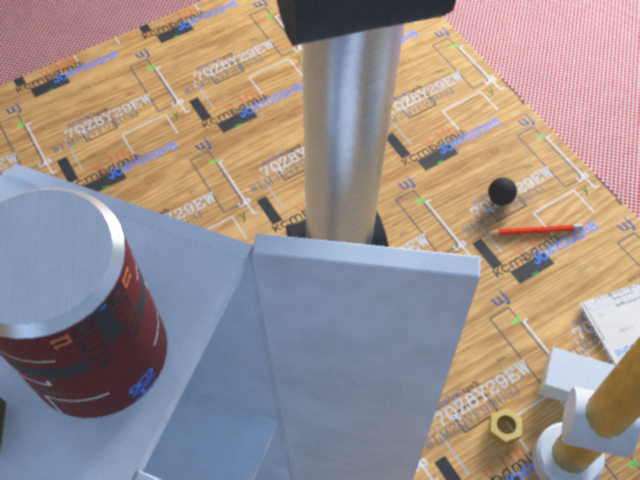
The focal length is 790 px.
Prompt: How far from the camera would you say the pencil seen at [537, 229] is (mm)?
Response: It's roughly 1159 mm from the lens.

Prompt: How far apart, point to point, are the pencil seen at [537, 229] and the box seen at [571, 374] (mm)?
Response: roughly 237 mm

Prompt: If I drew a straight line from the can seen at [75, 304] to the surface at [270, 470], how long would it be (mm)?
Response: ~615 mm

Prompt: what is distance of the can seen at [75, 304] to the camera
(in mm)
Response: Roughly 322 mm from the viewpoint.

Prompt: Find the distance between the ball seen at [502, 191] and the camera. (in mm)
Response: I'd say 1159 mm.

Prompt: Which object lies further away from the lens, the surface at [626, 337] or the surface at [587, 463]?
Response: The surface at [626, 337] is the more distant one.

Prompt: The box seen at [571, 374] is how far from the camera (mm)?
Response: Close to 1014 mm.

